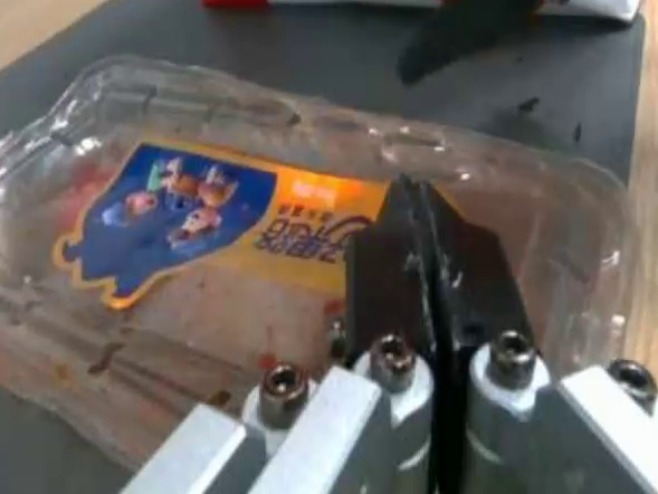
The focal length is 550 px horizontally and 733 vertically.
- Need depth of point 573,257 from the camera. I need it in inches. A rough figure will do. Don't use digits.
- seven inches
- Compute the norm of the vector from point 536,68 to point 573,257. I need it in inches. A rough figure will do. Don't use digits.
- four inches
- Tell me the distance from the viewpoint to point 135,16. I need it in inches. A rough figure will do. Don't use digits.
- sixteen inches
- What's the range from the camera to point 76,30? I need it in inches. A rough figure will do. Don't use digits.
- sixteen inches
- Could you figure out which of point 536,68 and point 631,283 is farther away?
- point 536,68
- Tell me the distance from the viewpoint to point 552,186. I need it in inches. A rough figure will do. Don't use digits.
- eight inches
